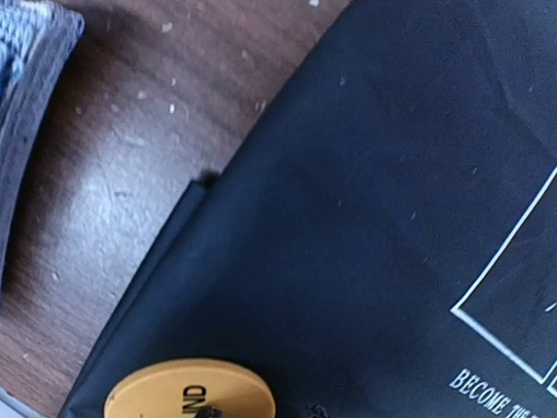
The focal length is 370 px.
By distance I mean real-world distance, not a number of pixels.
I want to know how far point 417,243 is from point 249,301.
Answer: 44 mm
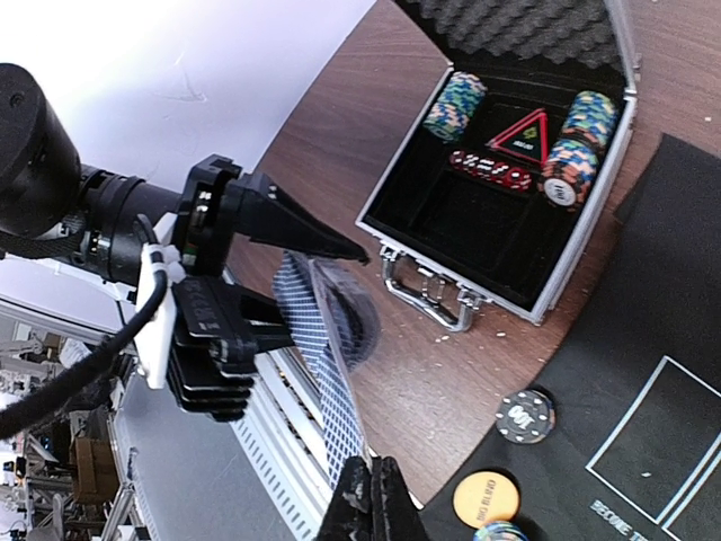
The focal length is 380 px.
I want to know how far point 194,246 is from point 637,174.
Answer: 320 mm
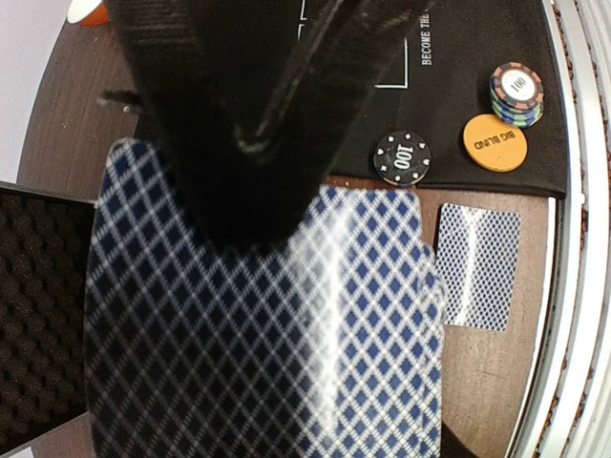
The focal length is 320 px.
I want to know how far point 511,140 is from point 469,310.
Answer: 126 mm
